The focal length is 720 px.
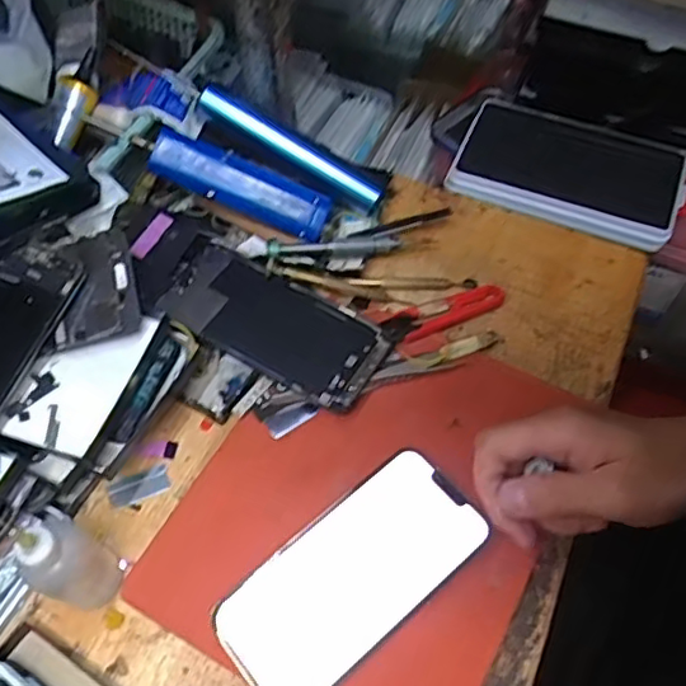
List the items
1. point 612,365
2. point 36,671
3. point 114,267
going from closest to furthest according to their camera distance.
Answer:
point 36,671 < point 114,267 < point 612,365

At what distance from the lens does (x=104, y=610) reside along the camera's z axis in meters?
0.413

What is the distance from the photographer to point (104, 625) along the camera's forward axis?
0.410 m

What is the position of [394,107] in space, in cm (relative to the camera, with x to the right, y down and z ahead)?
(5.4, -24.6, 75.1)

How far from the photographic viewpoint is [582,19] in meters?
0.557

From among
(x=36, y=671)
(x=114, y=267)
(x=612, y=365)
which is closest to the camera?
(x=36, y=671)

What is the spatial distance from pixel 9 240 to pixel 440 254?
292mm

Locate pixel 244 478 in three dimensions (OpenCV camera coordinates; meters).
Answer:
(-0.062, 0.085, 0.451)

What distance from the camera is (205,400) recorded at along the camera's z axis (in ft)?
1.592

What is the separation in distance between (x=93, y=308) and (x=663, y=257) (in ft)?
1.411

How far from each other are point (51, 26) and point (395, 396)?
39.3cm

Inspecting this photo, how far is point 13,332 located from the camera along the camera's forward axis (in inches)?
16.63

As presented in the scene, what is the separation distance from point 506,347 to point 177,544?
9.91 inches

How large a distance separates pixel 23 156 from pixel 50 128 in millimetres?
38

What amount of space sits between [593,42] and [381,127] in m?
0.258

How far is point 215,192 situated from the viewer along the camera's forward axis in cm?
51.2

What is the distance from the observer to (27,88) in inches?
20.46

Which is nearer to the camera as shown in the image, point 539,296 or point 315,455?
point 315,455

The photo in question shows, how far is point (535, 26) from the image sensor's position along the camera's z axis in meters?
0.558

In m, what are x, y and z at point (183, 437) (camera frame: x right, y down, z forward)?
(-0.104, 0.062, 0.471)

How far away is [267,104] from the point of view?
1.769 ft

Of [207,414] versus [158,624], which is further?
[207,414]
